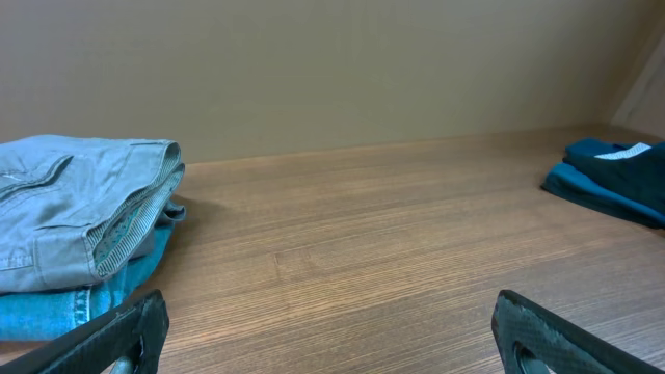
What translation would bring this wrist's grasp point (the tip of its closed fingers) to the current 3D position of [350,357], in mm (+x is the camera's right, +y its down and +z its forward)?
(15, 105, 179)

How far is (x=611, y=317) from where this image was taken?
32.0 centimetres

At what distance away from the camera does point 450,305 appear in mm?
325

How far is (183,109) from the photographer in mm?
533

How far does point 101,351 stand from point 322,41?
21.67 inches

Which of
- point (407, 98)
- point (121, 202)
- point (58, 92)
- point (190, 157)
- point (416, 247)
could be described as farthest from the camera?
point (407, 98)

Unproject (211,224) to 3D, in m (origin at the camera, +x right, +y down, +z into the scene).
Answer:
(-0.155, 0.047, 0.427)

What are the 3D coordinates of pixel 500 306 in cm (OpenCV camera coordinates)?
(4.6, 3.3, 9.2)

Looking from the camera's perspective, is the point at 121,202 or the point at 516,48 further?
the point at 516,48

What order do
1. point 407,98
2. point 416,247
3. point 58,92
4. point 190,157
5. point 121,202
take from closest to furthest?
point 121,202, point 416,247, point 58,92, point 190,157, point 407,98

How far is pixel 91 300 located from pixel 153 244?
3.24 inches

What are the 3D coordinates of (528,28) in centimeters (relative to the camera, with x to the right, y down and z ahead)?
(38.4, -31.4, 65.8)

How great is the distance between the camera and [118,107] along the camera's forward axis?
1.650 ft

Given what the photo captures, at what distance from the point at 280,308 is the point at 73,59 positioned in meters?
0.441

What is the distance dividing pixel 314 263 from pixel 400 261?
0.318 feet

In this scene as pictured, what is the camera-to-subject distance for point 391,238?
16.41 inches

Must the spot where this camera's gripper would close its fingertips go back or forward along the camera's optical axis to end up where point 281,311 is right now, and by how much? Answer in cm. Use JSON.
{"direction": "forward", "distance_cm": 21.7}

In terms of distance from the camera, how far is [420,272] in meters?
0.365

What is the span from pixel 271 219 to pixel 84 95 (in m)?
0.331

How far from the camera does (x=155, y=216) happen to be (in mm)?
346

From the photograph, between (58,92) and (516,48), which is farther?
(516,48)

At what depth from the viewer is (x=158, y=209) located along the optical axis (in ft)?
1.167

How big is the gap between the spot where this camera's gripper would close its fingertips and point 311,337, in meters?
0.217

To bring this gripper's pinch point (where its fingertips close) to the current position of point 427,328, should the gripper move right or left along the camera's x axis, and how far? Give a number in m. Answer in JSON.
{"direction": "right", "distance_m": 0.085}

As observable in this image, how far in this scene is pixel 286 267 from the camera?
14.30 inches

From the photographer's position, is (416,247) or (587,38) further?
(587,38)

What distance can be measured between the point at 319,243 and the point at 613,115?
92.2 cm
